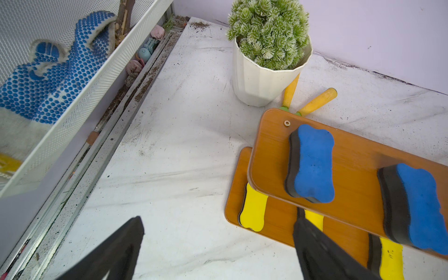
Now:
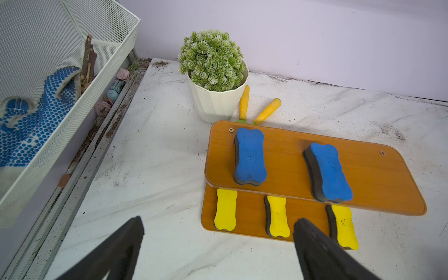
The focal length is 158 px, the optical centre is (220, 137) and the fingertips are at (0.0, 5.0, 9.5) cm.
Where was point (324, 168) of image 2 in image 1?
[414, 202]
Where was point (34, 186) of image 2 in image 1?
[60, 149]
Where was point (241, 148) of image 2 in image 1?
[303, 152]
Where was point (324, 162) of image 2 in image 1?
[415, 194]
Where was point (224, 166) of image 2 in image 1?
[273, 169]
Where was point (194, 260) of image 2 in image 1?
[212, 250]
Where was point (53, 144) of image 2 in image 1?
[82, 103]
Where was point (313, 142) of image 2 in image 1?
[400, 162]
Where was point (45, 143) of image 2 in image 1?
[74, 102]
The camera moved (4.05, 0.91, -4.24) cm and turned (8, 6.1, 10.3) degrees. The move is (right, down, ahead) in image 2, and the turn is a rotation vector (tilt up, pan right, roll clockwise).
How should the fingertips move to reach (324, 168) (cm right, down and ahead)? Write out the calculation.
Match in image 1: (414, 202)
Lens distortion: small
Corrected for the turn = (414, 202) rotated by (-8, -6.1, -10.3) degrees = (394, 187)
Shift in x = 394 − 324 = 70 px
Pixels from centre = 394 − 220 = 174 px
Depth = (focal length × move right − pixels from centre × move ahead) ÷ shift = (158 × 4.05 − 174 × (-4.24)) ÷ 70 = (639.9 − (-737.76)) ÷ 70 = 1377.66 ÷ 70 = 19.7 cm
Right of the camera ≈ 13.0 cm
Down from the camera ≈ 3.5 cm
From the fingertips = (right, down, depth) − fingertips = (13.0, 3.5, 19.7) − (0.0, 5.0, 9.5) = (13.0, -1.5, 10.2) cm
Would closing now pinch that exact spot? no
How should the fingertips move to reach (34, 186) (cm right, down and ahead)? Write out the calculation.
Match in image 1: (60, 149)
Lens distortion: small, but non-square pixels can throw off triangulation
Depth by eye ≈ 17.3 cm
Right of the camera ≈ -20.5 cm
Down from the camera ≈ 5.0 cm
From the fingertips = (right, down, depth) − fingertips = (-20.5, 5.0, 17.3) − (0.0, 5.0, 9.5) = (-20.5, 0.0, 7.8) cm
Would closing now pinch that exact spot? no
